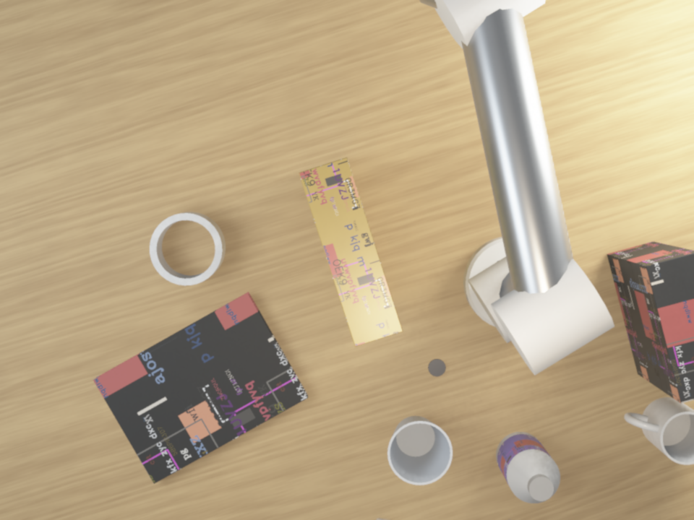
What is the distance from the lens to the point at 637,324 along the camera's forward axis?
1.566 meters

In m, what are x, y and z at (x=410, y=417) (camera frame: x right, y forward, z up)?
(0.084, 1.632, -0.210)

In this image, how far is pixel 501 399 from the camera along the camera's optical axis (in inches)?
65.06

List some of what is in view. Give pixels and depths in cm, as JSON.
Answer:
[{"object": "bottle", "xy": [528, 467], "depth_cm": 151.5}]

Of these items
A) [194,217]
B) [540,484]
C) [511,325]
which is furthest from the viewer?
[194,217]

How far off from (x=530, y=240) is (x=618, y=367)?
0.407m

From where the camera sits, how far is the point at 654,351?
4.945ft

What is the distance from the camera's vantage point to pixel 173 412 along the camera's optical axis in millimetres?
1631

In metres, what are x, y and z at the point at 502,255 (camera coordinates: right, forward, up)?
(0.203, 1.603, 0.006)

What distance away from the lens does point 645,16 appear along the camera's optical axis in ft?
5.305

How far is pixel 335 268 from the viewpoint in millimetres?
1344

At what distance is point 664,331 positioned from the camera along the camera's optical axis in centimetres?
143.5

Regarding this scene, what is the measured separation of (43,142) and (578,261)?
72.9cm

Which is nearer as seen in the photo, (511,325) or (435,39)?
(511,325)

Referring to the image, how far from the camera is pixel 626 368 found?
1651 mm

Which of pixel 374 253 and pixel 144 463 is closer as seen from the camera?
pixel 374 253

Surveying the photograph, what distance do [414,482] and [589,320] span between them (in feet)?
1.238

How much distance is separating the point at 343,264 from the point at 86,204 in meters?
0.453
